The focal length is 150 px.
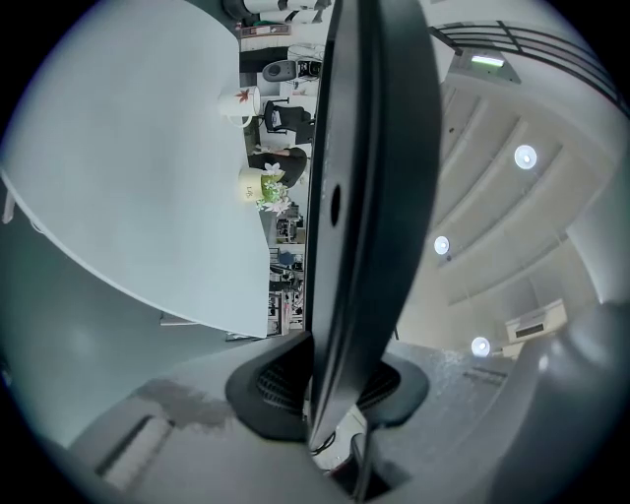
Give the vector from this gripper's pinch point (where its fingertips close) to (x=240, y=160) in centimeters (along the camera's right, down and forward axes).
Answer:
(-28.4, -38.9, 32.3)

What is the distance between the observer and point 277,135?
95.80 inches

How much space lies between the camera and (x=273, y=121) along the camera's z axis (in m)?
2.000

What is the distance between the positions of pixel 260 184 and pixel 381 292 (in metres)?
0.525

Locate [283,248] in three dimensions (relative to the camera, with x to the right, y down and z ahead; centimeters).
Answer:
(-100.4, -21.2, 402.5)

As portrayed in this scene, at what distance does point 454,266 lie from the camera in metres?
3.824

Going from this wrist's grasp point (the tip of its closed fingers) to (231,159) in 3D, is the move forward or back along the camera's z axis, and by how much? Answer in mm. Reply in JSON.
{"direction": "forward", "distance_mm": 254}

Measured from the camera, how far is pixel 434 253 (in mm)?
4516

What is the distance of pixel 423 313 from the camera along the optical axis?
4.058 m

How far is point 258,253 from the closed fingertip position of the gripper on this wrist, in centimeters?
74.7

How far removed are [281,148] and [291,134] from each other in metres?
0.382

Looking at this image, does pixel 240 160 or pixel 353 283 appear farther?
pixel 240 160

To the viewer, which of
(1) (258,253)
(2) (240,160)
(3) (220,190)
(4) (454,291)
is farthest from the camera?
(4) (454,291)

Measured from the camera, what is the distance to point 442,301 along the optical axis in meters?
3.951

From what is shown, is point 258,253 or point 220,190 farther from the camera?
point 258,253

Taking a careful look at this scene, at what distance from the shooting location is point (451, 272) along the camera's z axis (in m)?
3.907

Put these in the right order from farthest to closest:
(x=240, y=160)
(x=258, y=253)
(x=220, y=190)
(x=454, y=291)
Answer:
(x=454, y=291)
(x=258, y=253)
(x=240, y=160)
(x=220, y=190)

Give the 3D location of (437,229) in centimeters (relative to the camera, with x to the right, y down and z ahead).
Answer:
(423.2, -95.0, 446.2)

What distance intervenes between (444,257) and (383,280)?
5.882 metres

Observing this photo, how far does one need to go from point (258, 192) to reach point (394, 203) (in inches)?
20.87

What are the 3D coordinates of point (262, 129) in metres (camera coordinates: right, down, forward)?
(-1.124, -2.506, 2.293)

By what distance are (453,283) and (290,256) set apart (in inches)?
204.79

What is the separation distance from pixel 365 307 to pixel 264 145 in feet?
11.997

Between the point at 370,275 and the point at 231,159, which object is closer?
the point at 370,275

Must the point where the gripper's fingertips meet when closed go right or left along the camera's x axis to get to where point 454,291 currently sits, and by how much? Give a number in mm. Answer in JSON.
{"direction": "right", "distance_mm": 4349}

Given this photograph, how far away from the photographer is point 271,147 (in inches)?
103.98

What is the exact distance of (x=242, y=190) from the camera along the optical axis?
0.451 m
